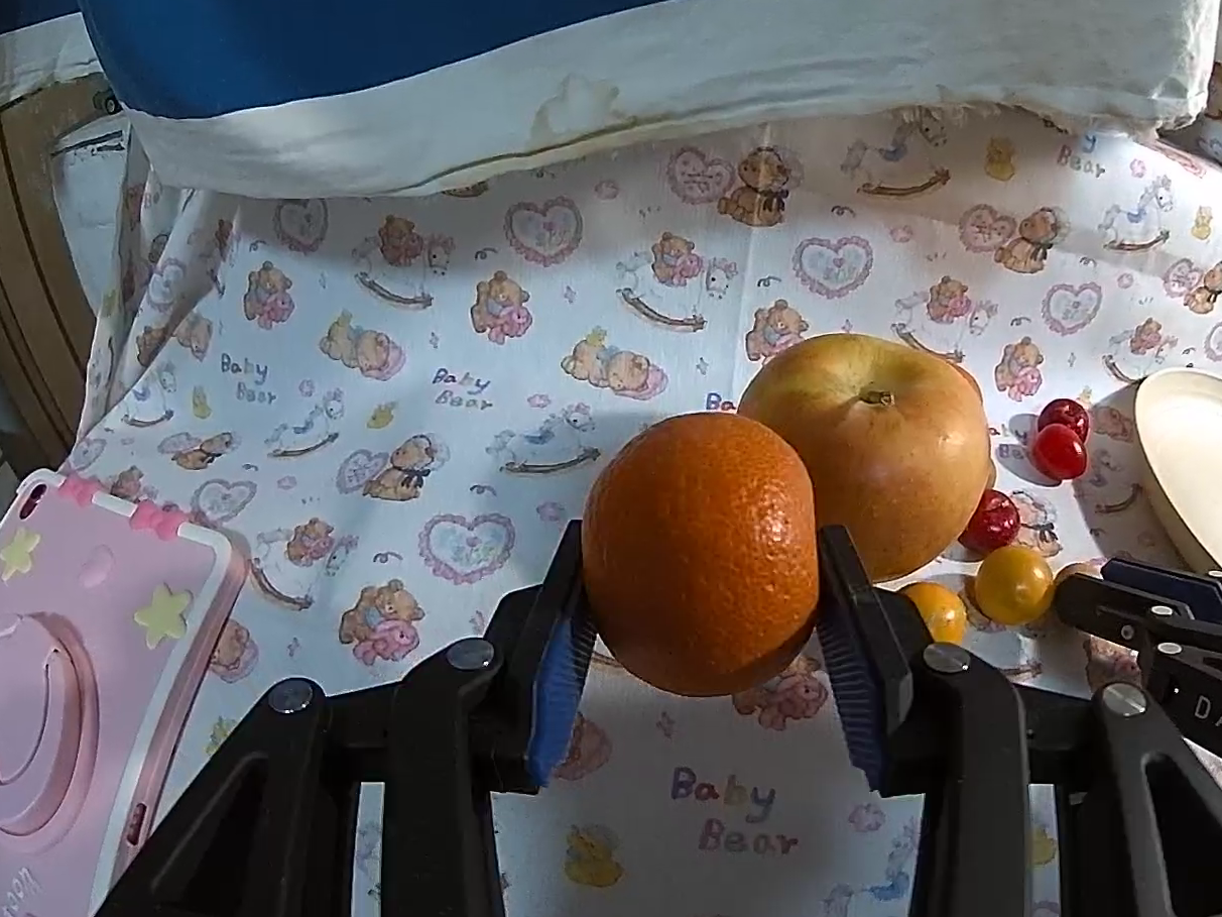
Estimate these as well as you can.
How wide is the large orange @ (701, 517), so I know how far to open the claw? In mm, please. 37 mm
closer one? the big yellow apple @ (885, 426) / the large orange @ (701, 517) the large orange
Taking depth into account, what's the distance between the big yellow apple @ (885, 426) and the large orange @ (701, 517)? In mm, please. 90 mm
